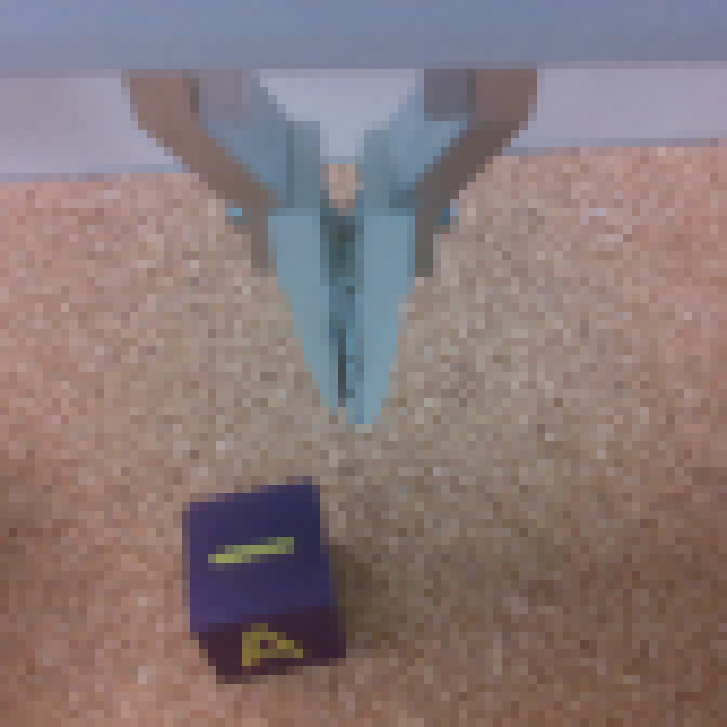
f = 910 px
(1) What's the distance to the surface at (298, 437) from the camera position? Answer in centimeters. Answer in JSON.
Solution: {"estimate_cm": 28.3}
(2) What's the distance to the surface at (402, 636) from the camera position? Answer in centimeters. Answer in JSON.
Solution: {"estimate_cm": 24.2}
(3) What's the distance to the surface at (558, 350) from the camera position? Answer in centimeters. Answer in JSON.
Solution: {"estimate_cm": 29.5}
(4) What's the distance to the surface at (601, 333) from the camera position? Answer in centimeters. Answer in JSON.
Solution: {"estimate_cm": 29.8}
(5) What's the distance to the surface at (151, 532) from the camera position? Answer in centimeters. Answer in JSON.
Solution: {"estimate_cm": 26.7}
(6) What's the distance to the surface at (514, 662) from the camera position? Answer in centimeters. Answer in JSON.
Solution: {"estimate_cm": 23.6}
